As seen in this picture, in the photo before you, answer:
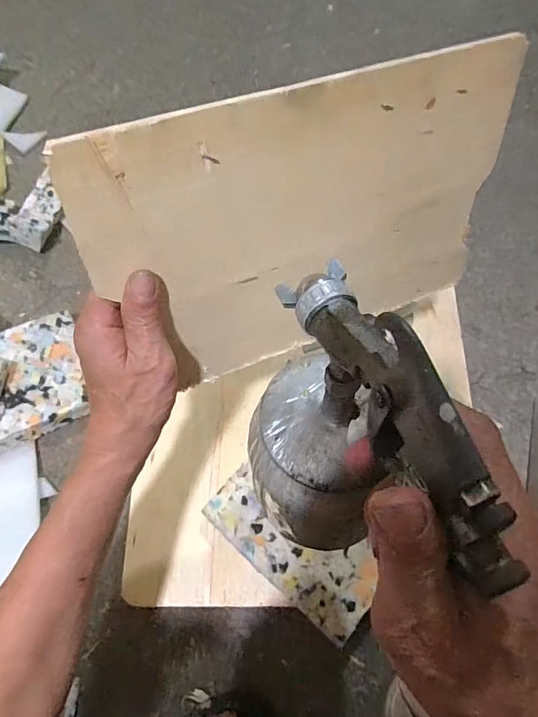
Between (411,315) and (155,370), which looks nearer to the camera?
(155,370)

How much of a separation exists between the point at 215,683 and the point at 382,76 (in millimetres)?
566

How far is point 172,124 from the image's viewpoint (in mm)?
231

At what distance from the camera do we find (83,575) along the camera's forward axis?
0.286 m

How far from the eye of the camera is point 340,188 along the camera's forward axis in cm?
30.1

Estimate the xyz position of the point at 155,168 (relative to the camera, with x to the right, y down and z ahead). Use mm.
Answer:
(-61, -102, 243)

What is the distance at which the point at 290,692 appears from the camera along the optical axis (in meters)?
0.482

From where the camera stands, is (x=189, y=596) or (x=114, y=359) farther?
(x=189, y=596)

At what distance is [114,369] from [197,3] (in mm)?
892

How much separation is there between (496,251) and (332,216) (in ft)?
1.560

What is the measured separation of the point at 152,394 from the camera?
283 mm

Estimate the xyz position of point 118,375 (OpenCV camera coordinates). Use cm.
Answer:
(-9.1, 1.0, 27.8)

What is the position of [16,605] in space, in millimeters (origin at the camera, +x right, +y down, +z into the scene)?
(-150, 147, 273)

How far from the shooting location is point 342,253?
0.335m

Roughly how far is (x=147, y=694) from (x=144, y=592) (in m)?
0.101

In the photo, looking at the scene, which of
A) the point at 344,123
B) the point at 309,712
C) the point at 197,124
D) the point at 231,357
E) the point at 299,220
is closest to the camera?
the point at 197,124

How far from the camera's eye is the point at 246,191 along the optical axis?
0.273 meters

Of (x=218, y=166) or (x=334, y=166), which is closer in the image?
(x=218, y=166)

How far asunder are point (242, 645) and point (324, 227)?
446 millimetres

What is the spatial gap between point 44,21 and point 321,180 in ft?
2.817

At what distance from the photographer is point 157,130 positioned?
230 millimetres

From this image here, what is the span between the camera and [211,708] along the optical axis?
0.462 m

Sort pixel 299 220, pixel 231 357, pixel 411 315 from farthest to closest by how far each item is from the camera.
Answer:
pixel 411 315 → pixel 231 357 → pixel 299 220
